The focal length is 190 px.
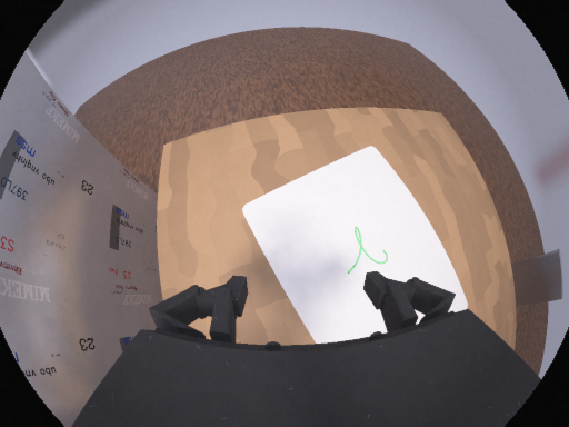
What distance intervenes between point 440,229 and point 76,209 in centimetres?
71.9

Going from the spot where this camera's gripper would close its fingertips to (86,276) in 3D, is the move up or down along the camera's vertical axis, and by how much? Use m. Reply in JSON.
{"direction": "down", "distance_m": 0.076}

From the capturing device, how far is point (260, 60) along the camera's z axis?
1975 millimetres

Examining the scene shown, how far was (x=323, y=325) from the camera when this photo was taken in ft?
0.804

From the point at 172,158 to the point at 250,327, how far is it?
14.17 inches

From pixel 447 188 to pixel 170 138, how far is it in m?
1.967

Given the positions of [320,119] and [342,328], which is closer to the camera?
[342,328]

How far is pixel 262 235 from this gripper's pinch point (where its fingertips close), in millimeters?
198

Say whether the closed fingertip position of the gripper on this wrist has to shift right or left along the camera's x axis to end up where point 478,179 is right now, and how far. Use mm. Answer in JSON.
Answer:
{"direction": "right", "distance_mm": 553}

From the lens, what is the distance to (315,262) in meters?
0.278

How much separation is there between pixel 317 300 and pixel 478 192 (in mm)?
524

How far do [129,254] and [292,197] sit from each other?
420mm

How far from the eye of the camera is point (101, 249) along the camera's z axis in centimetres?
26.2

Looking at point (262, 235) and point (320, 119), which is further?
point (320, 119)

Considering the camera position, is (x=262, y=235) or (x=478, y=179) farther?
(x=478, y=179)

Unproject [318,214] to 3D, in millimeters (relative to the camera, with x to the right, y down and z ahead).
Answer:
(55, 1, 305)

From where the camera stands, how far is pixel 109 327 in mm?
211

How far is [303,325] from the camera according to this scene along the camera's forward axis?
24.6cm

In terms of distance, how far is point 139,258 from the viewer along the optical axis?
39.1 centimetres

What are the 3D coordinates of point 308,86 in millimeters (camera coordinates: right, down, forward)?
(257, -1368, 1722)

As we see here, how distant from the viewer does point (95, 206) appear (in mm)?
261

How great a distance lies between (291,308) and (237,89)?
7.009 feet

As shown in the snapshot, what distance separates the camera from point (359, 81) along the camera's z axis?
5.933 ft

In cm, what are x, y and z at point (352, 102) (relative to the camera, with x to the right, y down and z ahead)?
(69.9, -113.0, 163.4)

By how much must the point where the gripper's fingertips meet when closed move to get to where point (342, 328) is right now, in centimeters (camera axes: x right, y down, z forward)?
(7.5, 13.4, 14.1)
